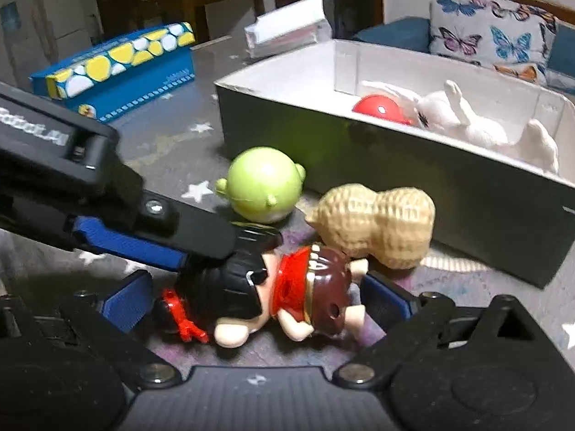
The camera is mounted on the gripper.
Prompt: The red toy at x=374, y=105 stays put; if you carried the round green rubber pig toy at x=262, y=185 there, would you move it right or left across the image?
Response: right

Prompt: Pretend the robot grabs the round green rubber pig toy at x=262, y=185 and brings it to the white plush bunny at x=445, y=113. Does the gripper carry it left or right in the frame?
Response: right

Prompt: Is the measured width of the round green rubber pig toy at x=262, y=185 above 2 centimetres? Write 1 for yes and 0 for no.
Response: 1

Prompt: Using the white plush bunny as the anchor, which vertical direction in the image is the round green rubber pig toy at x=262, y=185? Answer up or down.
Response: down

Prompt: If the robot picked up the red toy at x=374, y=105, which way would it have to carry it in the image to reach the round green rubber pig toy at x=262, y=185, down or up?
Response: down

